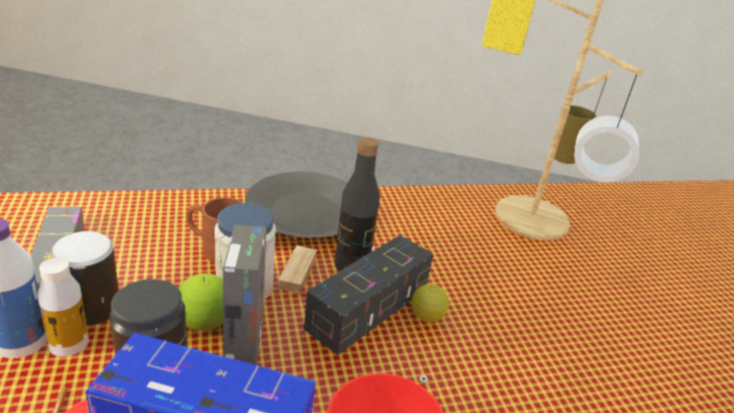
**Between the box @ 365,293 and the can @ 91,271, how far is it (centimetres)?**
35.6 cm.

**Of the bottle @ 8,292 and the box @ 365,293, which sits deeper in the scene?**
The box.

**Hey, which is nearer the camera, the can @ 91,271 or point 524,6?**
The can @ 91,271.

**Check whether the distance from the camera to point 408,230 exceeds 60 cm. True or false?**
True.

